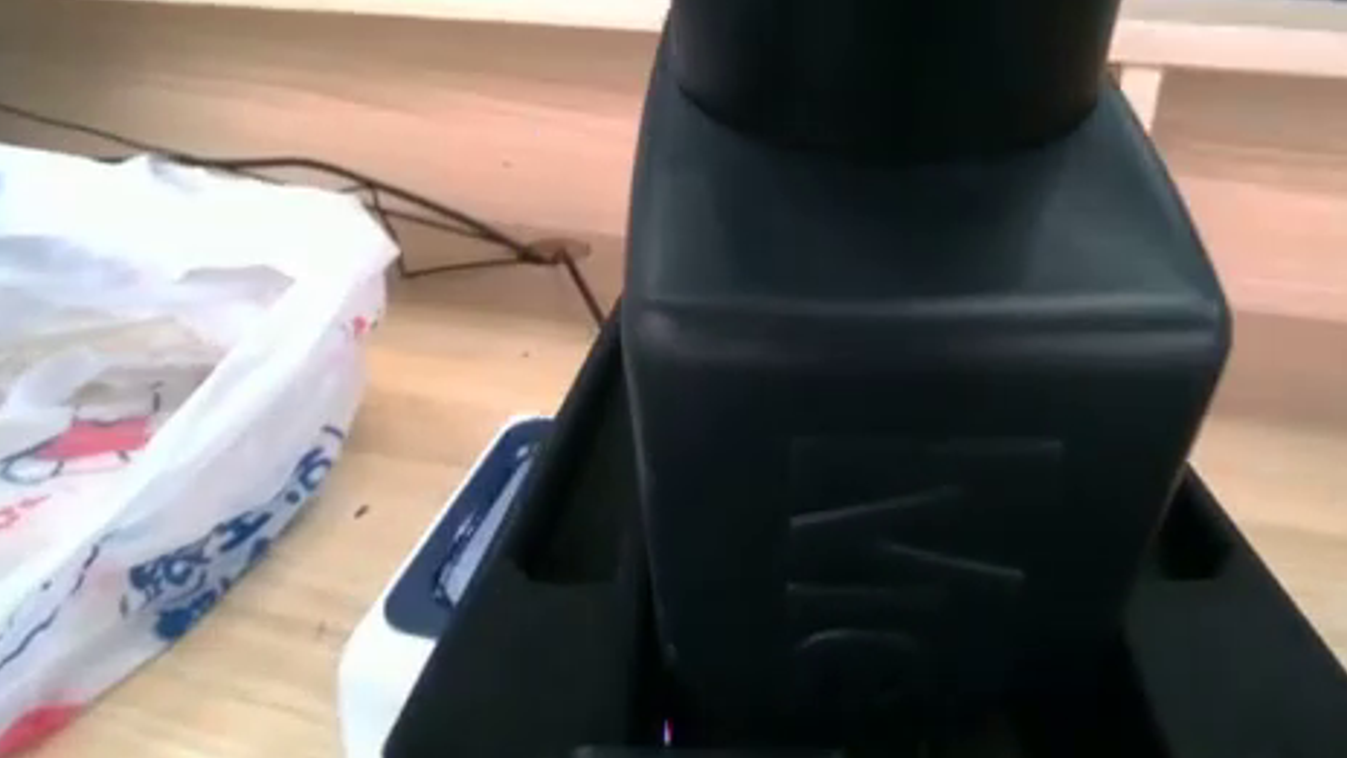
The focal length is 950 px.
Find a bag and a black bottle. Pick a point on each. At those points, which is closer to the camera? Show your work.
Bag: pixel (111, 318), depth ≈ 44.1 cm
Black bottle: pixel (924, 318), depth ≈ 5.6 cm
Comparison: 5.6 < 44.1
Closer to the camera: black bottle
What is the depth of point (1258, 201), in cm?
50.9
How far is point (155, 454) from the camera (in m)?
0.293
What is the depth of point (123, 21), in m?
0.640
